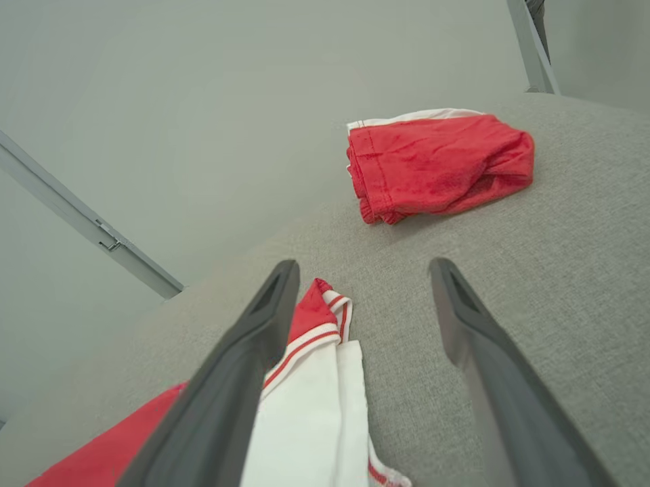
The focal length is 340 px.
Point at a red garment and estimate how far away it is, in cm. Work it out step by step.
Pixel: (432, 166)
Opposite edges: (352, 178), (532, 155)
Size in pixels = sqrt((532 - 352)**2 + (178 - 155)**2) = 181 px
Physical size ~ 14.2 cm
Distance = focal length * physical size / size in pixels = 340 * 14.2 / 181 = 26.7 cm
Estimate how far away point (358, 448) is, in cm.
17.0
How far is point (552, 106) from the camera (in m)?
0.35
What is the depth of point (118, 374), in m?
0.39
